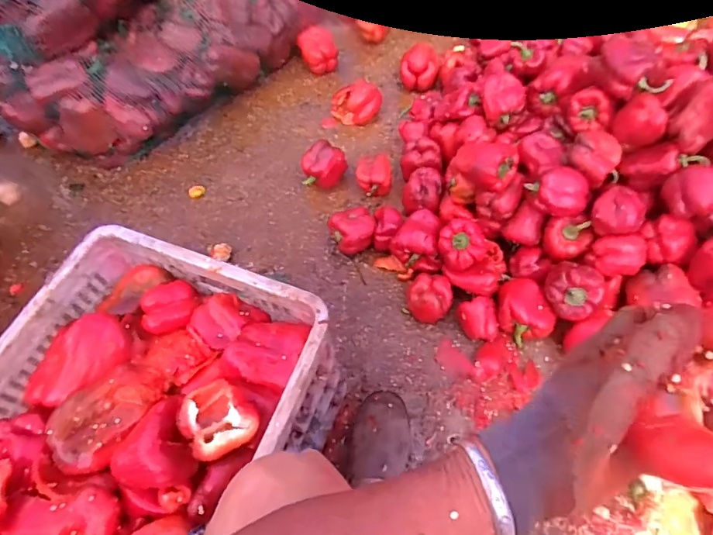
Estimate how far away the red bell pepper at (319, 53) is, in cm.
122.2
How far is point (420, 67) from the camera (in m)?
1.11
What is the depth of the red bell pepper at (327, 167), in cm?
100.0
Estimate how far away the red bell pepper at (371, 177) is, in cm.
99.6
